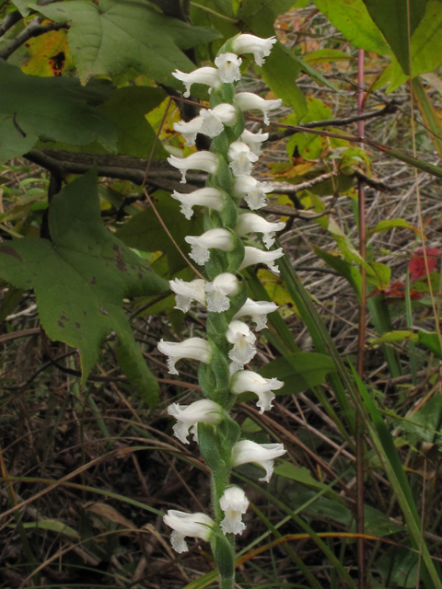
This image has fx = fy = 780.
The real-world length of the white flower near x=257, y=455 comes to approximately 0.011 meters.
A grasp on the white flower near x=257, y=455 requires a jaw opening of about 0.008 meters.
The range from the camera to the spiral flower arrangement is 0.155 meters.
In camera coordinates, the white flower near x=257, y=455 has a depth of 0.161 meters.
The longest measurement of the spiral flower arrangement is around 0.116 meters.
